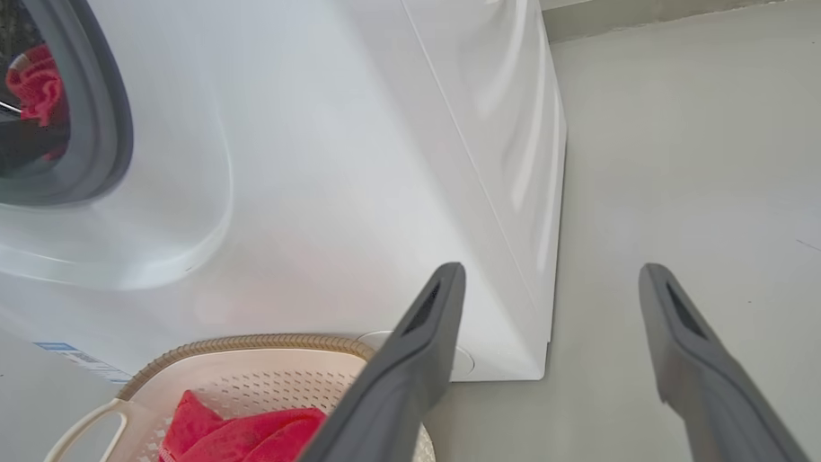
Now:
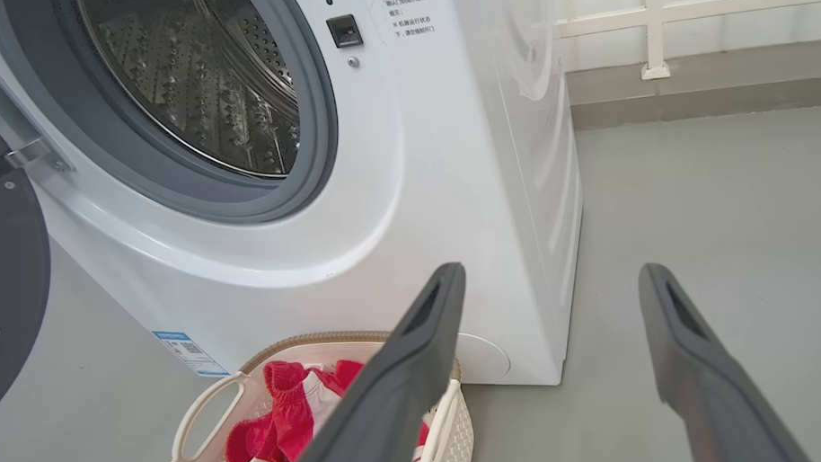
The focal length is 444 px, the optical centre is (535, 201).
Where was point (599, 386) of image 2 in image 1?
[594, 374]
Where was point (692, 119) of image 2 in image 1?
[694, 18]
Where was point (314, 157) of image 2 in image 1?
[94, 102]
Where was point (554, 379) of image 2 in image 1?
[534, 373]
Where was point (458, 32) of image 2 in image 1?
out of view
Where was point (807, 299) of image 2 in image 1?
out of view
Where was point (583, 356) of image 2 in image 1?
[572, 332]
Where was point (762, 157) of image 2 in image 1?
[785, 57]
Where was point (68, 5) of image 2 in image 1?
out of view
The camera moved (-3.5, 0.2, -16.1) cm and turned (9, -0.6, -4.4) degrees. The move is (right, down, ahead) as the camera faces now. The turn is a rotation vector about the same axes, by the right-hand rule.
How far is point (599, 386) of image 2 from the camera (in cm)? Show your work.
Match in image 1: (594, 374)
Lens distortion: small
Corrected for the turn = (594, 374) rotated by (-9, 0.6, 4.4) degrees = (586, 465)
Shift in y = 465 - 386 = 79 px
Pixels from centre = 465 - 201 = 264 px
Depth = (focal length · move down - pixels from centre · move ahead) / shift = (444 · 0.2 - 264 · (-16.1)) / 79 = (88.8 - (-4250.4)) / 79 = 4339.2 / 79 = 54.9 cm
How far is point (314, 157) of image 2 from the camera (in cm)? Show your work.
Match in image 1: (94, 102)
Lens distortion: too large to triangulate
Estimated depth ≈ 40.2 cm
